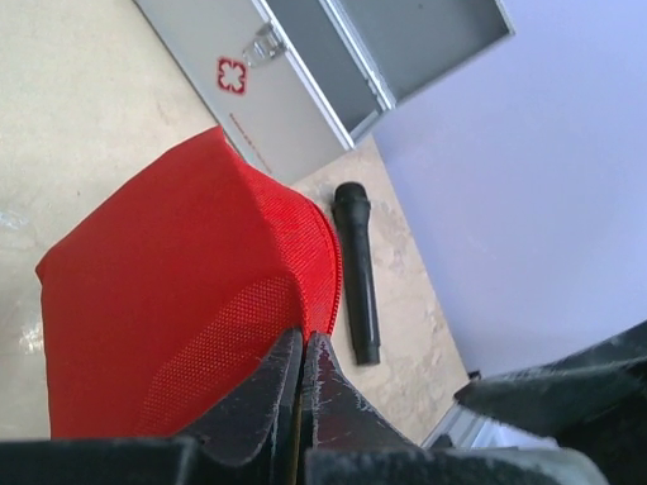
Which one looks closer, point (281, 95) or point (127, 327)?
point (127, 327)

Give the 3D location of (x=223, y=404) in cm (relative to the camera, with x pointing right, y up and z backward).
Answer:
(-1.8, -2.9, -8.9)

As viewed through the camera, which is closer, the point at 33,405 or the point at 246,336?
the point at 246,336

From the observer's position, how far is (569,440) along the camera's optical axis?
228 mm

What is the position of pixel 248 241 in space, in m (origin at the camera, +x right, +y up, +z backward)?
(-0.025, 0.000, -0.168)

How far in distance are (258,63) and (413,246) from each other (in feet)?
1.439

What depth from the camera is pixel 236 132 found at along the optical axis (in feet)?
1.724

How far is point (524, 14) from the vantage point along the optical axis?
720 mm

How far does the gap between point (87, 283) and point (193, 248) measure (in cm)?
4.8

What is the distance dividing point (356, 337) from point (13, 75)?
408 mm

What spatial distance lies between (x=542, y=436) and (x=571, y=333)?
0.583 m

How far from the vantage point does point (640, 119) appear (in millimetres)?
659

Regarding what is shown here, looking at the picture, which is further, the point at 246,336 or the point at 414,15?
the point at 414,15

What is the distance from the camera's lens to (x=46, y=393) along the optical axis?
11.85 inches

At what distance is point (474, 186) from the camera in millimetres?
788

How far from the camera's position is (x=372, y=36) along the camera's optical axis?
61.5 cm

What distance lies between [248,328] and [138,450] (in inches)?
4.66

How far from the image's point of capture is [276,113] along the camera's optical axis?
19.63 inches

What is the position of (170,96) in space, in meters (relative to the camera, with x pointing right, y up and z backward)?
(-0.149, 0.141, -0.485)

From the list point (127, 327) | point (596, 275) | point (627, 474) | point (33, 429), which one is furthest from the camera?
point (596, 275)

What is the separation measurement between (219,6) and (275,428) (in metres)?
0.470

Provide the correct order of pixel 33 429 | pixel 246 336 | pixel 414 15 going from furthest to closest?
pixel 414 15
pixel 33 429
pixel 246 336

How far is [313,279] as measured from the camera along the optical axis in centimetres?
15.4
